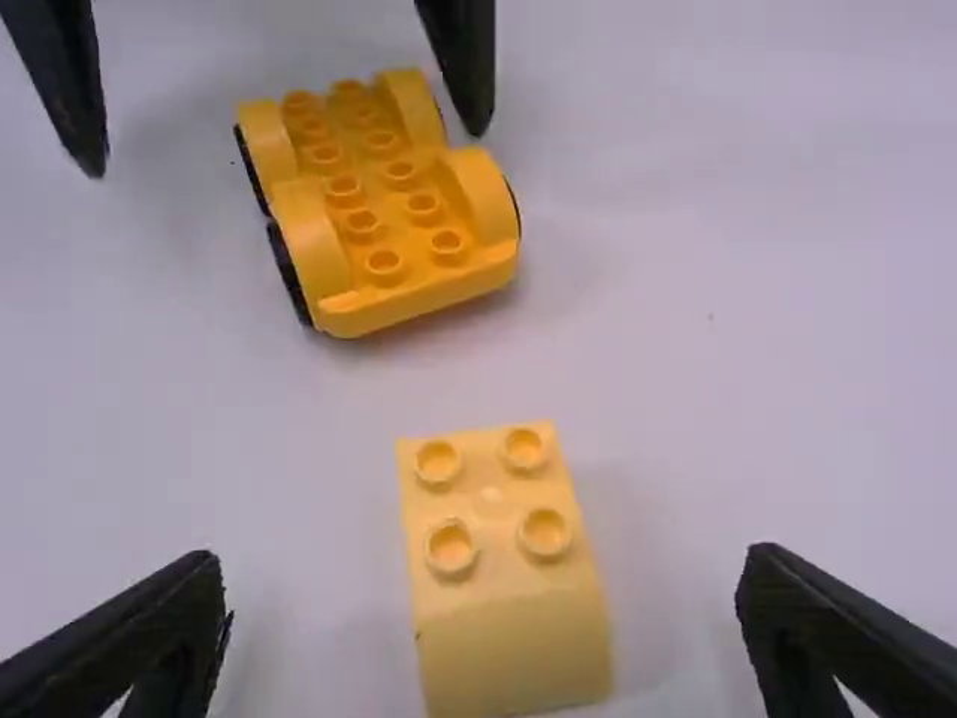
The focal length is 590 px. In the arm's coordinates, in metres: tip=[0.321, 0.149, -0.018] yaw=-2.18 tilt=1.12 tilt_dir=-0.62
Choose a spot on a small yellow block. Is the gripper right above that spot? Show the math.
Small yellow block: at (510, 617)
Spot straight below the gripper: (484, 587)
Gap right in the image ~ 0.004 m
Gap up in the image ~ -0.004 m
Image right, in the arm's axes = (cos(yaw), sin(yaw)) = (cos(-2.18), sin(-2.18)) = (-0.572, -0.820)
Image up, in the arm's axes = (-sin(yaw), cos(yaw)) = (0.820, -0.572)
Move = gap right * image right + gap up * image up = 0.004 * (-0.572, -0.820) + (-0.004) * (0.820, -0.572) = (-0.006, -0.001) m
Goal = tip + move = (0.321, 0.149) + (-0.006, -0.001) = (0.315, 0.148) m
Distance to move = sqrt((-0.006)**2 + (-0.001)**2) = 0.006 m
Lined up (within 0.02 m)? 0.006 < 0.02, so yes
